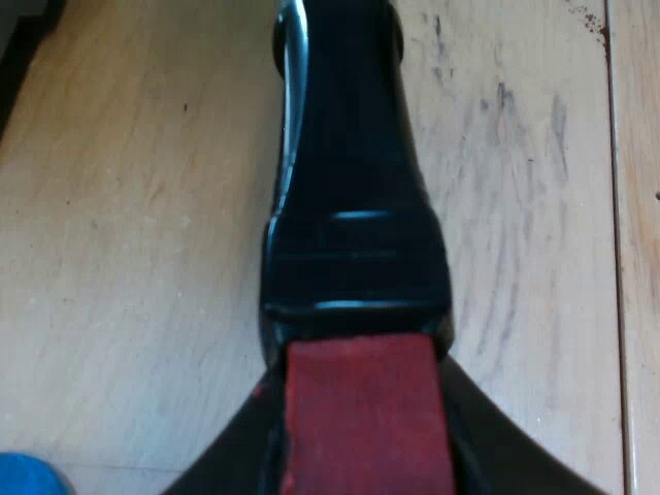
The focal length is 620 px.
[request] If I'm looking through this camera, how far away is the pale wooden table @ x=133, y=227, in m?
[reply] 0.243 m.
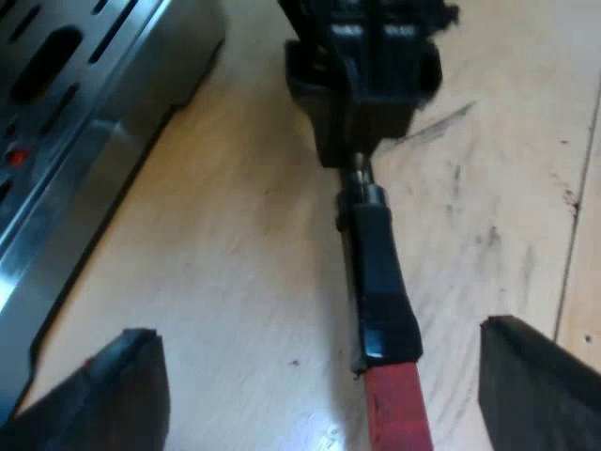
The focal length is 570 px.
[request] If I'm looking through this camera, how far away is the holder @ x=376, y=282, in m?
[reply] 0.226 m.
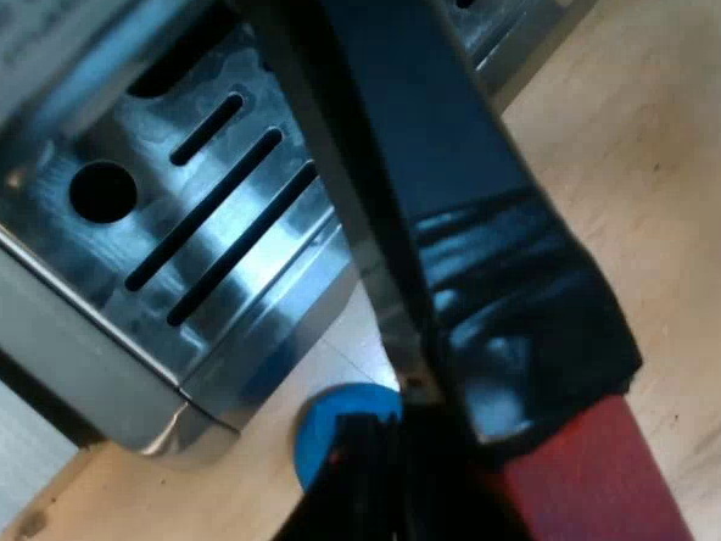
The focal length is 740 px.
[request] If I'm looking through this camera, how far away is the wooden table @ x=660, y=169, in m?
[reply] 0.314 m.
